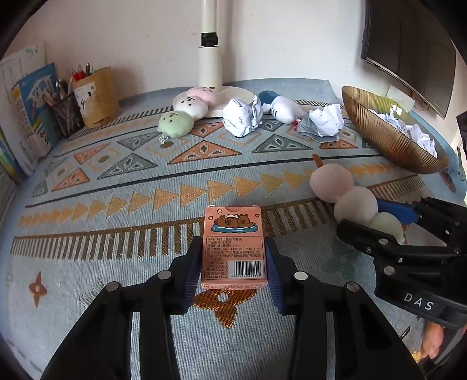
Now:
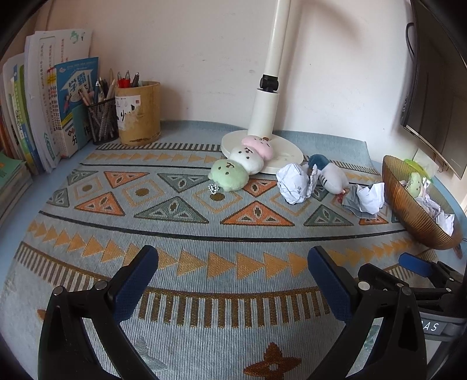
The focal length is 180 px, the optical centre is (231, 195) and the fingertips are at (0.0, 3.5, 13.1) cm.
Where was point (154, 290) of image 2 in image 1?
[110, 231]
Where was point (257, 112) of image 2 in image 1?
[202, 67]
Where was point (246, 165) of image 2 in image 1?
[189, 111]
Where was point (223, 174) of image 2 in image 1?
[167, 123]
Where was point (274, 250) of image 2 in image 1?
[218, 177]
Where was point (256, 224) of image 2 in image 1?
[201, 158]
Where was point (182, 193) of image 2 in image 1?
[136, 150]
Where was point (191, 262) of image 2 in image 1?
[140, 200]
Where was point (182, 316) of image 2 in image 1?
[131, 249]
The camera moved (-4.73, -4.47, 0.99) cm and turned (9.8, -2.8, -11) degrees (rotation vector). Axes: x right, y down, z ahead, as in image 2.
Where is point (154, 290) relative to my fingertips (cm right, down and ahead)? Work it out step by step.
In image 1: (110, 231)
Lens distortion: too large to triangulate
Estimated depth ≈ 12.6 cm
Right of the camera ≈ -6.5 cm
Down from the camera ≈ 8.0 cm
From the fingertips = (right, down, depth) − fingertips = (-6.5, 8.0, 12.6) − (0.0, 3.5, 13.1) = (-6.5, 4.5, -0.5) cm
Would closing now pinch that exact spot? no
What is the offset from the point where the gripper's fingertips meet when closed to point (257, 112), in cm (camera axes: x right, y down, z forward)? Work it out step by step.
In image 1: (202, 67)
Lens distortion: too large to triangulate
Estimated depth ≈ 30.9 cm
Right of the camera ≈ 4.8 cm
Down from the camera ≈ -15.6 cm
From the fingertips = (right, down, depth) − fingertips = (4.8, -15.6, 30.9) − (0.0, 3.5, 13.1) = (4.8, -19.1, 17.8) cm
Would closing now pinch that exact spot? no
